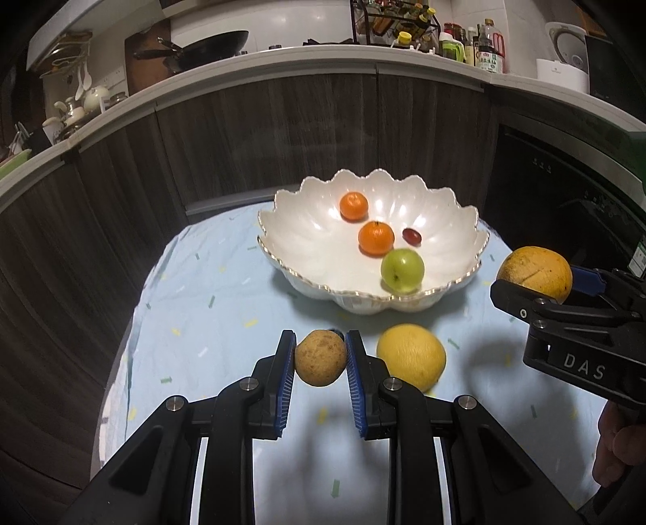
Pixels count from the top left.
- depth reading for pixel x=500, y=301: 12.2 centimetres.
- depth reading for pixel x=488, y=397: 16.6 centimetres.
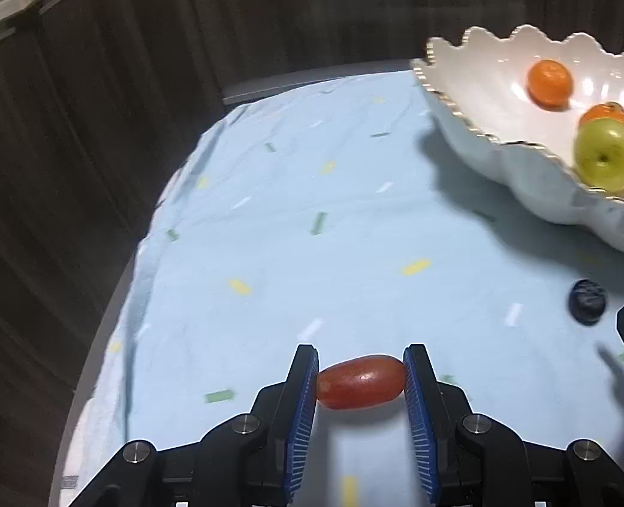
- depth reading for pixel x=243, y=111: 36.3 centimetres.
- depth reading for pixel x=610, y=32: 40.8 centimetres.
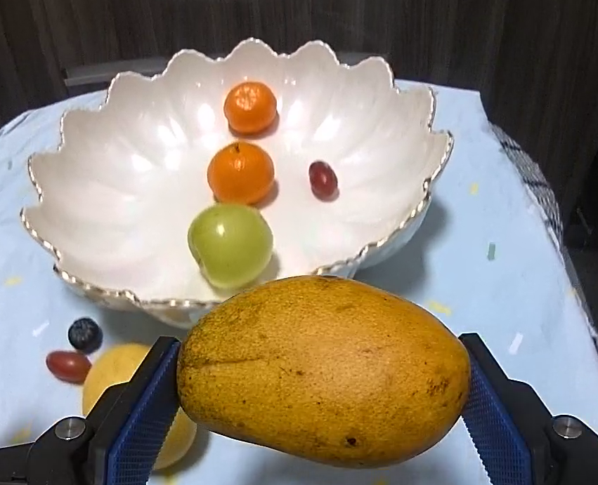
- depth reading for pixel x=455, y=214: 28.9 centimetres.
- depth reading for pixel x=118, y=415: 8.0 centimetres.
